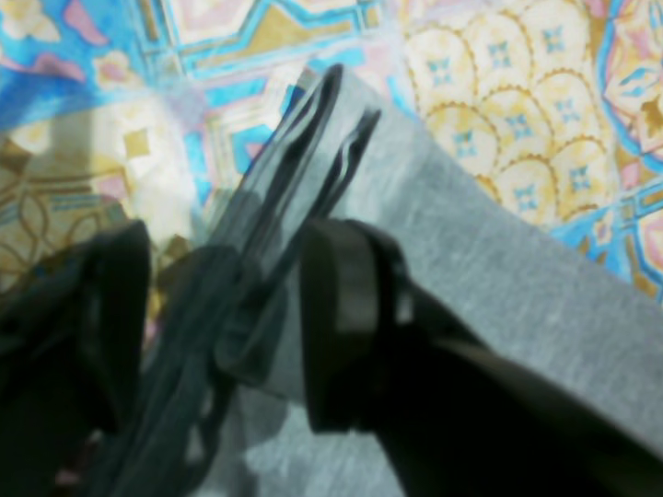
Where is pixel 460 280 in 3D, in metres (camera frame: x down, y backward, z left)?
(0.011, -0.175, -0.041)

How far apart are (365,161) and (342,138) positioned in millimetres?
10

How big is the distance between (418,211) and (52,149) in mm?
114

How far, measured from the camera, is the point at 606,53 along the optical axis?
237 millimetres

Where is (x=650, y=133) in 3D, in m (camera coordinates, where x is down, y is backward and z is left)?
(-0.049, -0.250, -0.137)

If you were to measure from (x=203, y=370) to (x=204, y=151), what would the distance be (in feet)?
0.221

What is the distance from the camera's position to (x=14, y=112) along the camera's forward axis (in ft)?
0.424

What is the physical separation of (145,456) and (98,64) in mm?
114

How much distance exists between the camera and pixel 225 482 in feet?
0.470

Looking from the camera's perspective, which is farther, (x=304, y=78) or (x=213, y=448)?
(x=304, y=78)

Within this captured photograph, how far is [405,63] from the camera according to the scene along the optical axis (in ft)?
0.628

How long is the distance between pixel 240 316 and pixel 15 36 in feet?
0.333

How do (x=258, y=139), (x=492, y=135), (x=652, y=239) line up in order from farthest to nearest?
(x=652, y=239) > (x=492, y=135) > (x=258, y=139)

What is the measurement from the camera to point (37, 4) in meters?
0.133

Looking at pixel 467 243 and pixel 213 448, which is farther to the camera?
pixel 467 243

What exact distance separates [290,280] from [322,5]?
0.096 metres

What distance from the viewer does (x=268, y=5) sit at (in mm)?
167

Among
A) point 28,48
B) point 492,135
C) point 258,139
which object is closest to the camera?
point 28,48

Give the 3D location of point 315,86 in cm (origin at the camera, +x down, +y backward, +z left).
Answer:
(-5.4, -17.3, 0.6)

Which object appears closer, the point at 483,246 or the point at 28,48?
the point at 28,48

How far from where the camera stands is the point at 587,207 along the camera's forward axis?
0.232m

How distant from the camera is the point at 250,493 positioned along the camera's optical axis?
148 mm

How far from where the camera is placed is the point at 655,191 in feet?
0.825
